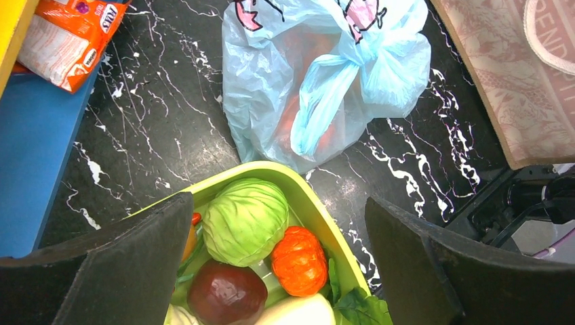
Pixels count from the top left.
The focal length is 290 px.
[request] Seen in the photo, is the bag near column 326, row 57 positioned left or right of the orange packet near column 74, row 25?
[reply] Right
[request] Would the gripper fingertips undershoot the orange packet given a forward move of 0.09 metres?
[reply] Yes
